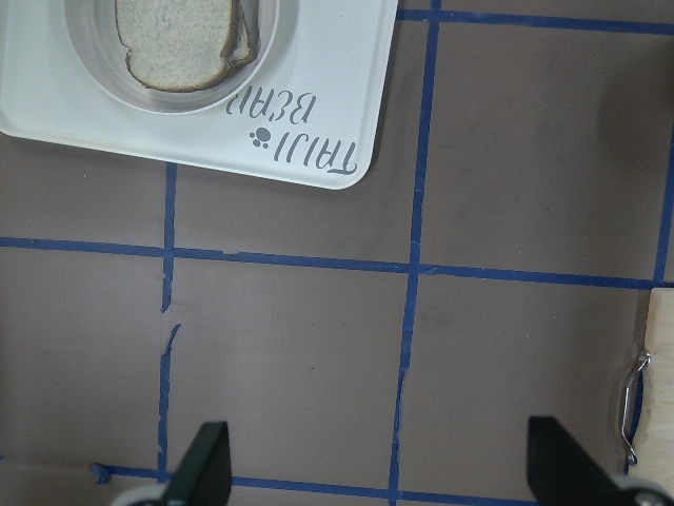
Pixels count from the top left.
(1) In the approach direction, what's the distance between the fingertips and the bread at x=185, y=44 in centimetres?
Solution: Counting only the direction the gripper points, the bread at x=185, y=44 is ahead of the jaw tips by 31.3cm.
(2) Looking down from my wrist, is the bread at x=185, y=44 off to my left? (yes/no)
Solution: Yes
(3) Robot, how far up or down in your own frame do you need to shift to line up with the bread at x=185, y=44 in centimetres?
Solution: In the gripper frame, the vertical correction needed to align with the bread at x=185, y=44 is 21.5cm up.
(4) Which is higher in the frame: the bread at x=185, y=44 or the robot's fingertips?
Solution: The bread at x=185, y=44 is higher in the frame.
